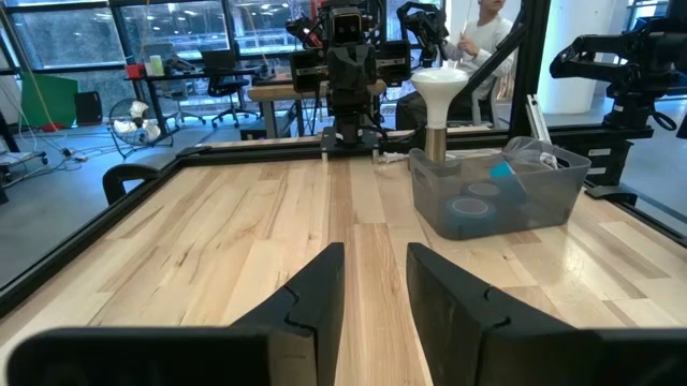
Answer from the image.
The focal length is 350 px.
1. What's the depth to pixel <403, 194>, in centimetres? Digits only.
55.6
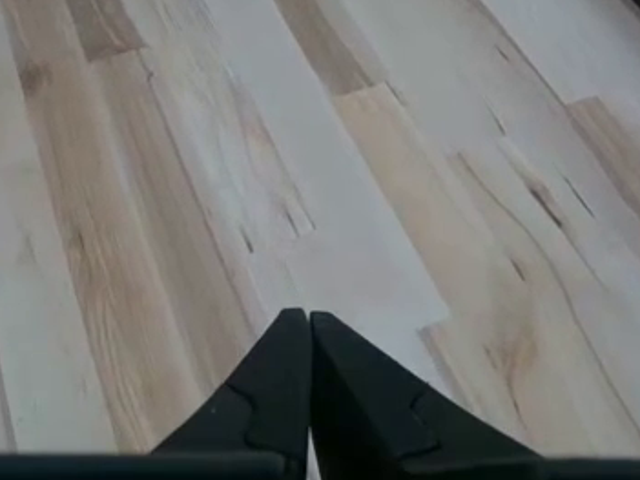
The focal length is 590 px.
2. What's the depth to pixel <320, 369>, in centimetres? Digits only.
8.5
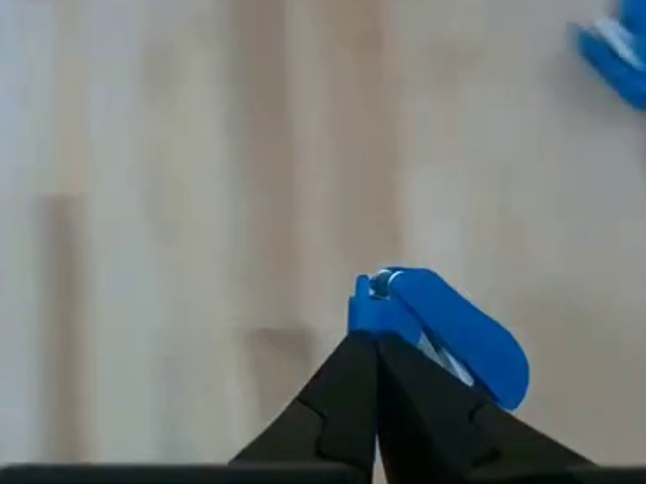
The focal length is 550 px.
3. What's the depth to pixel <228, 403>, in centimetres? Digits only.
24.5
